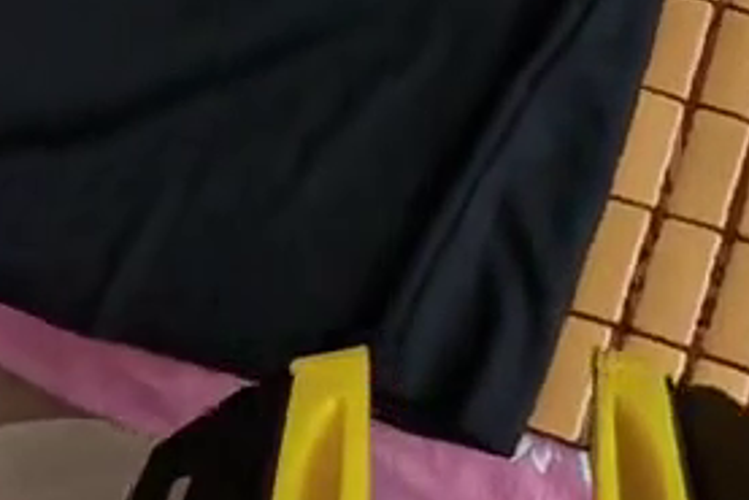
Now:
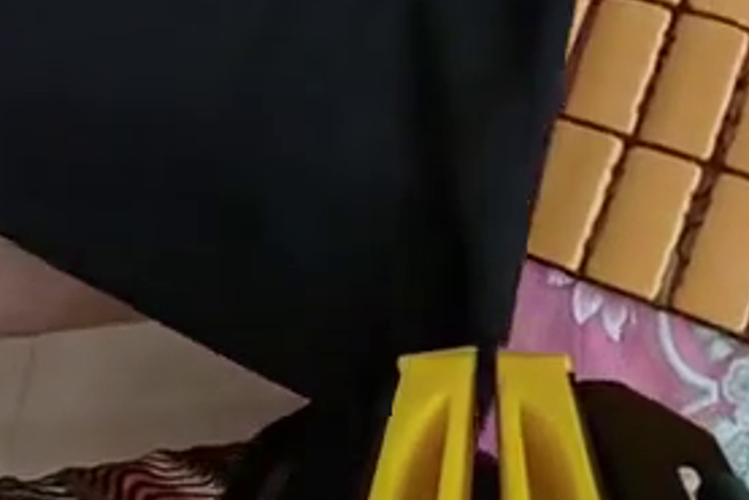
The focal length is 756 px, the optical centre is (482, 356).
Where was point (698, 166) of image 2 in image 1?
[609, 327]
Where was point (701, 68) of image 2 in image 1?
[610, 243]
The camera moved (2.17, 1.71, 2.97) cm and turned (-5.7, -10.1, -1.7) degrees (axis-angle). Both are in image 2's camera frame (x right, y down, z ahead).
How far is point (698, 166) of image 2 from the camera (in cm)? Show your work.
In image 1: (609, 327)
Lens distortion: too large to triangulate
Depth ≈ 16.8 cm
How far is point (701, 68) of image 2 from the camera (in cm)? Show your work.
In image 1: (610, 243)
Lens distortion: too large to triangulate
Depth ≈ 16.8 cm
